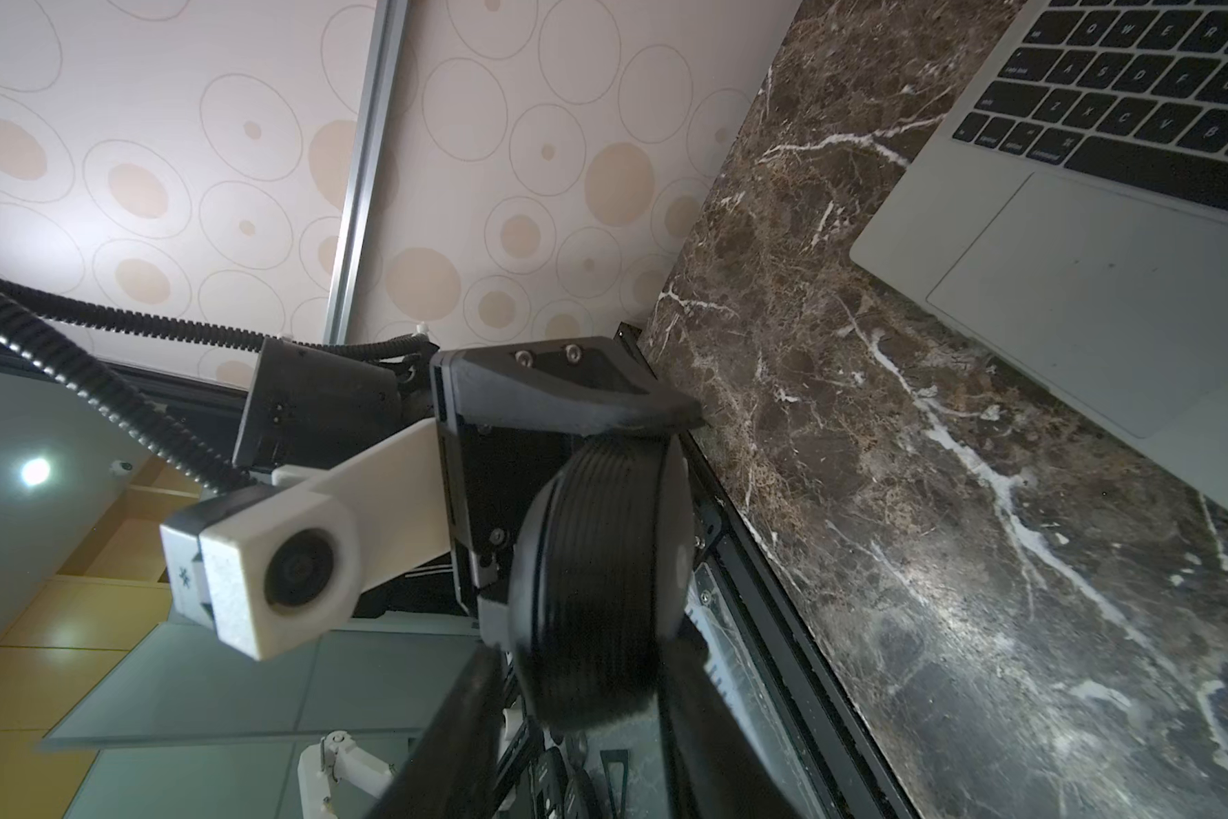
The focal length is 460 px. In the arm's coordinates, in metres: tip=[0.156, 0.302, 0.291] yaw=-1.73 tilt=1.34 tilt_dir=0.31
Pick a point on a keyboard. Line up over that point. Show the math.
Keyboard: at (1111, 97)
Going straight down, the gripper lands at: (587, 667)
Offset right in the picture ~ 0.120 m
Offset up in the picture ~ 0.260 m
Picture right, in the arm's axes = (cos(yaw), sin(yaw)) = (cos(-1.73), sin(-1.73)) = (-0.159, -0.987)
Picture up, in the arm's axes = (-sin(yaw), cos(yaw)) = (0.987, -0.159)
Move = offset right * picture right + offset up * picture up = 0.120 * (-0.159, -0.987) + 0.260 * (0.987, -0.159) = (0.238, -0.160) m
Goal = tip + move = (0.156, 0.302) + (0.238, -0.160) = (0.394, 0.142) m
Length of the move = sqrt(0.238**2 + (-0.160)**2) = 0.287 m
Lined up before moving (within 0.02 m)? 0.287 >= 0.02, so no
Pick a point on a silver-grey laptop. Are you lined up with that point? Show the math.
Silver-grey laptop: at (1056, 229)
Going straight down, the gripper lands at: (587, 667)
Offset right in the picture ~ 0.073 m
Offset up in the picture ~ 0.212 m
Picture right, in the arm's axes = (cos(yaw), sin(yaw)) = (cos(-1.73), sin(-1.73)) = (-0.159, -0.987)
Picture up, in the arm's axes = (-sin(yaw), cos(yaw)) = (0.987, -0.159)
Move = offset right * picture right + offset up * picture up = 0.073 * (-0.159, -0.987) + 0.212 * (0.987, -0.159) = (0.198, -0.106) m
Goal = tip + move = (0.156, 0.302) + (0.198, -0.106) = (0.354, 0.196) m
Length of the move = sqrt(0.198**2 + (-0.106)**2) = 0.225 m
Lined up (within 0.02 m)? 0.225 >= 0.02, so no
